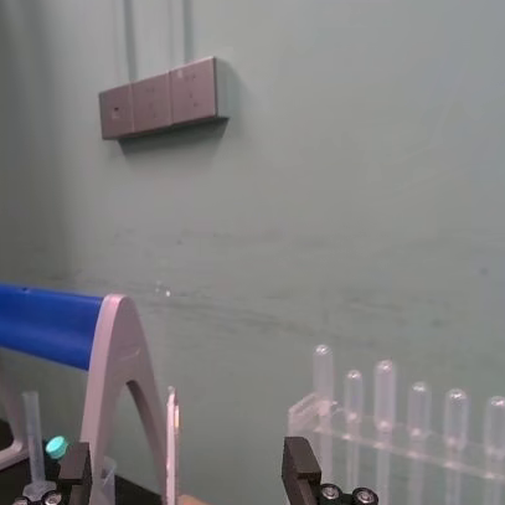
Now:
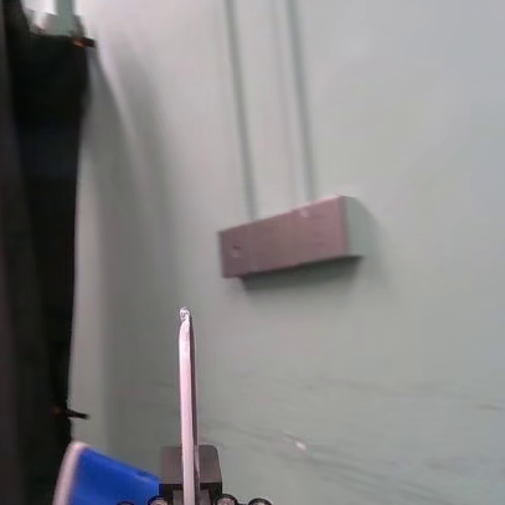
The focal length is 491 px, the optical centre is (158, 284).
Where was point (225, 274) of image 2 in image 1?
[105, 136]
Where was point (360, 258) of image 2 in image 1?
[228, 119]
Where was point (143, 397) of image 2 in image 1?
[23, 264]
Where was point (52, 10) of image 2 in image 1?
out of view
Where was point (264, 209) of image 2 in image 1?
[144, 69]
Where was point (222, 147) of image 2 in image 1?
[106, 3]
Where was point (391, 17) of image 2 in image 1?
out of view
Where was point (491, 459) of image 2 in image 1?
[314, 286]
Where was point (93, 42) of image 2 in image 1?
out of view
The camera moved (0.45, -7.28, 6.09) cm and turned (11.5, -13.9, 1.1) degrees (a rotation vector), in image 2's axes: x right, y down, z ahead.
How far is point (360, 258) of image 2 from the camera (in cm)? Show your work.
Match in image 1: (228, 119)
Lens distortion: small
Without the rotation = (228, 119) rotated by (-11.5, 13.9, -1.1) degrees = (348, 214)
Shift in y = 214 - 258 = -44 px
Pixels from centre = 214 - 284 = -70 px
Depth = (focal length * move down - pixels from centre * move ahead) / shift = (491 * (-7.28) - (-70) * 6.09) / (-44) = (-3574.48 - (-426.3)) / (-44) = -3148.18 / (-44) = 71.5 cm
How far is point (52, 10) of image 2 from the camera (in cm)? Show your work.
Match in image 1: out of view, so can't triangulate
Depth: about 140.7 cm
